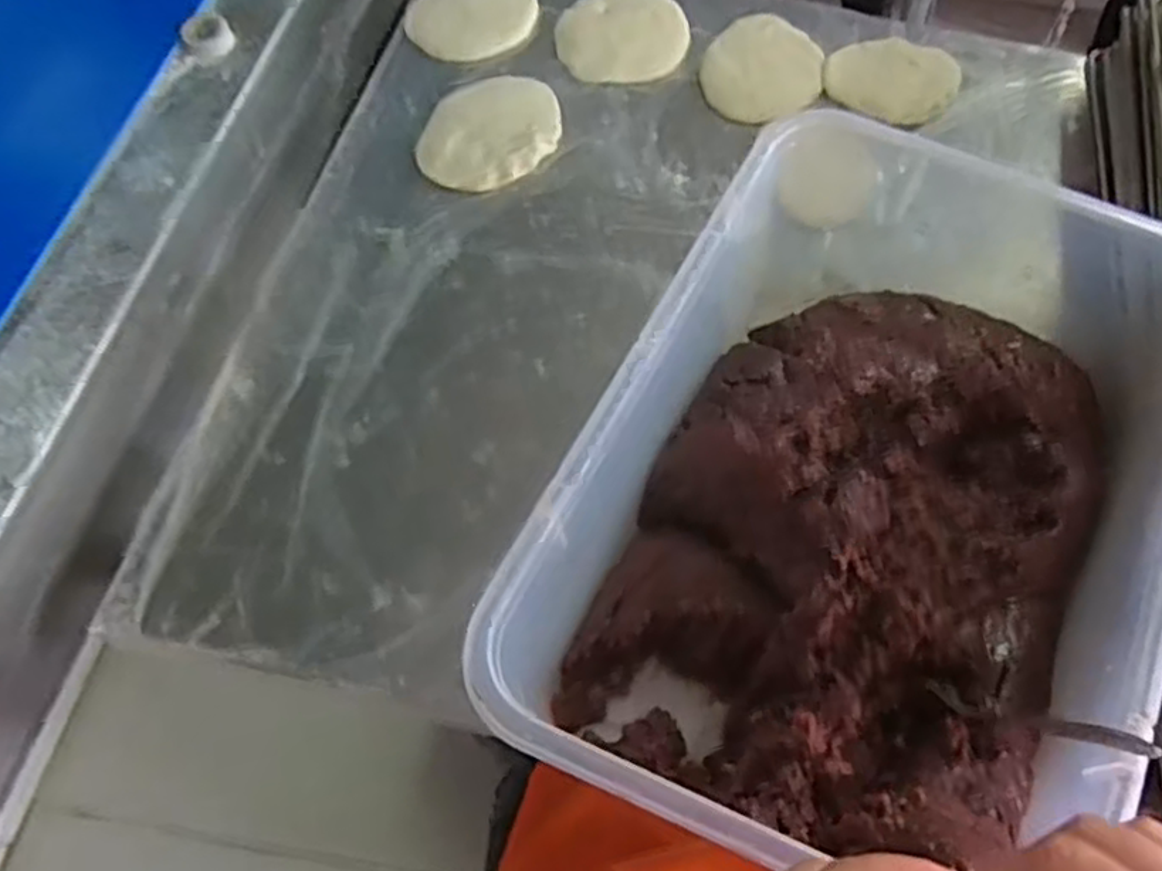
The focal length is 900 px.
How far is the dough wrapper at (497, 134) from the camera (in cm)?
64.9
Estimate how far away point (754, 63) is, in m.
0.683
